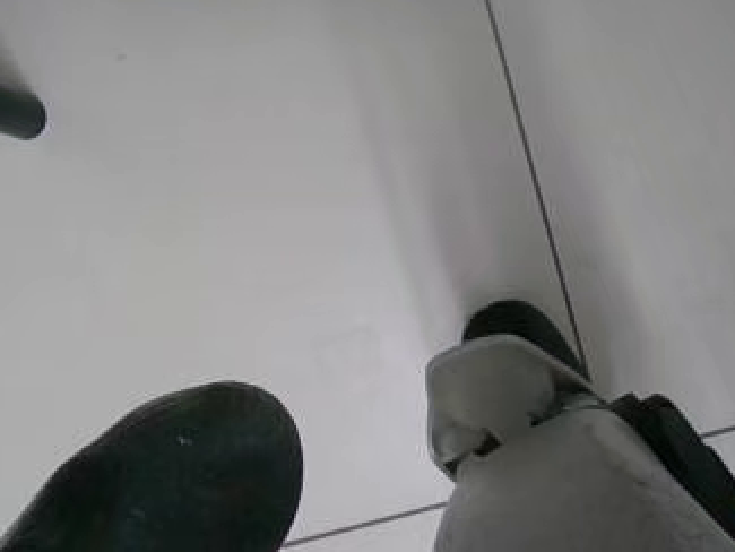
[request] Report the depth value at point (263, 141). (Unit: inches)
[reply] 24.5
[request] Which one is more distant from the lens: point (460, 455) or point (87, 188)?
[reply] point (87, 188)
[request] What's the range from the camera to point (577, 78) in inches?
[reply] 23.3
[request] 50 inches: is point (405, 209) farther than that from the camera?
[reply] no
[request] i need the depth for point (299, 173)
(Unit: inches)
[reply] 24.4
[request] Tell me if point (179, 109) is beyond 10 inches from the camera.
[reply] yes
